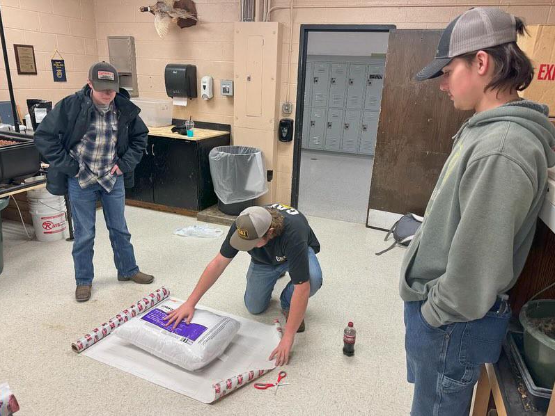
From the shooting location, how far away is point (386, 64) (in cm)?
367

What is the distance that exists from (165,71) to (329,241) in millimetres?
2656

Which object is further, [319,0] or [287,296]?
[319,0]

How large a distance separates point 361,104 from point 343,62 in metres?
0.83

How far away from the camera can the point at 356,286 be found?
2.98m

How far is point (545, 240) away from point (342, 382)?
1238 mm

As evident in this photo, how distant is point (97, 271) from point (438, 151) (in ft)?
10.2

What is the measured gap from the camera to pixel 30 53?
13.5ft

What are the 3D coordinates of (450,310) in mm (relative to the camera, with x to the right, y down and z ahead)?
(435, 258, 994)

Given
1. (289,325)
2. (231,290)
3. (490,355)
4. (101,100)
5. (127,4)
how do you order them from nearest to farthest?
(490,355) → (289,325) → (101,100) → (231,290) → (127,4)

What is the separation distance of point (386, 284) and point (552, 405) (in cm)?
217

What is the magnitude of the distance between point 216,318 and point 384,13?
3178 mm

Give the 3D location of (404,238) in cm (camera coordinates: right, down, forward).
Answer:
(119, 29, 371)

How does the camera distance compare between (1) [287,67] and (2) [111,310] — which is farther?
(1) [287,67]

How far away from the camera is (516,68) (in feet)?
3.10

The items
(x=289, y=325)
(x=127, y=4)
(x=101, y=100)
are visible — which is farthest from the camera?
(x=127, y=4)

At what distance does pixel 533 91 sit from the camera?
1.43m

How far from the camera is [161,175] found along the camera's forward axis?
4.26 m

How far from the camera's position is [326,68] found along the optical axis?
744 cm

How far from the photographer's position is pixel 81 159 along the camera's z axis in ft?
8.03

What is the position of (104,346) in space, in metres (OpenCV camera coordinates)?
(-0.94, 0.75, 2.16)

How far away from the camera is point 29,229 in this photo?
372 centimetres

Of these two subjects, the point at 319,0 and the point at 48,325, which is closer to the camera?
the point at 48,325
